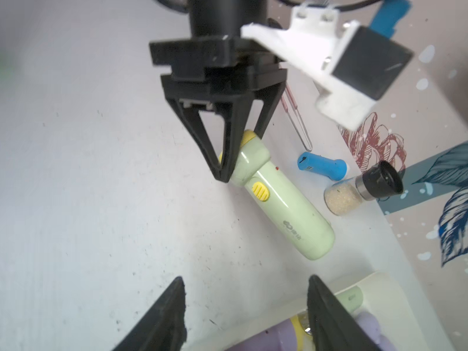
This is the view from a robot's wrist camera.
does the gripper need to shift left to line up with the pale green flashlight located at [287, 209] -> no
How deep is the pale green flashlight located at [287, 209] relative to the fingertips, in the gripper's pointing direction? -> 0.07 m
